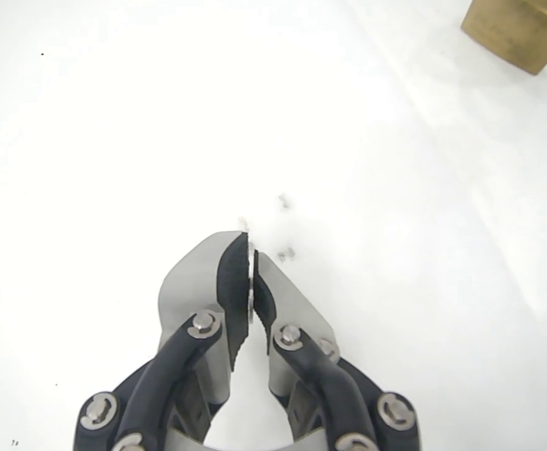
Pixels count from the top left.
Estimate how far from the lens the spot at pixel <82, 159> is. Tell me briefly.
Looks like 19.0 cm.
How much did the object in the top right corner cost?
Can't tell from the photo
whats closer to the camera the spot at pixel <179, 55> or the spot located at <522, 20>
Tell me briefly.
The spot located at <522, 20> is nearer the lens.
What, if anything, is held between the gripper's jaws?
A thin, silvery object
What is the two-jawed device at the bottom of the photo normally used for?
It is normally used for grasping and holding objects so a robot can move them.
